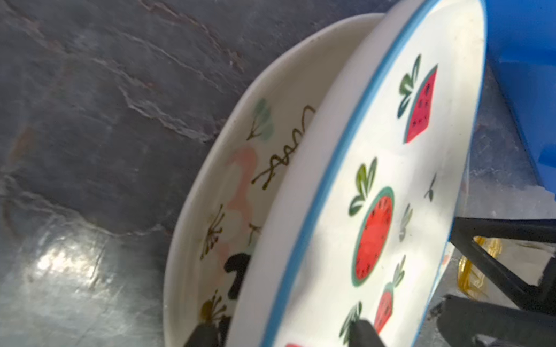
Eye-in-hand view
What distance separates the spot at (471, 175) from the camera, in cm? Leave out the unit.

29

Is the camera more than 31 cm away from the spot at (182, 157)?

No.

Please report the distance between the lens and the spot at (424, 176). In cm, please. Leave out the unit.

19

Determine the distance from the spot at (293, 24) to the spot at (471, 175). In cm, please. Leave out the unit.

21

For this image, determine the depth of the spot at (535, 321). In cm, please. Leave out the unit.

14

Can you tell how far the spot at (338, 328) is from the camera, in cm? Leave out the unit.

15

